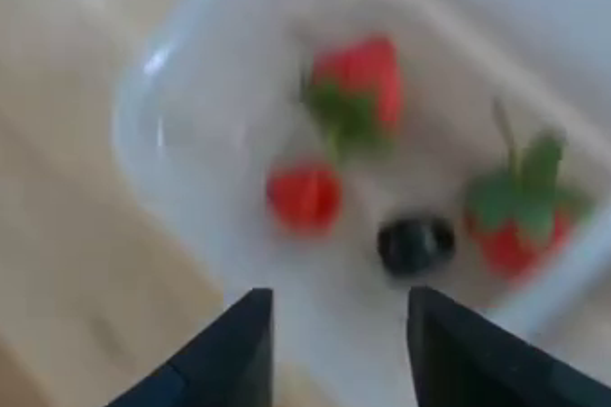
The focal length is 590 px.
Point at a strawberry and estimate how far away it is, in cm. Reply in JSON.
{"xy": [350, 92], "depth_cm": 21.2}
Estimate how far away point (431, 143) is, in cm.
20.7
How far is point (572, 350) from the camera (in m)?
0.189
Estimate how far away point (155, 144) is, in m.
0.241
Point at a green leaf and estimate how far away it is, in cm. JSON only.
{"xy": [547, 146], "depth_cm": 19.4}
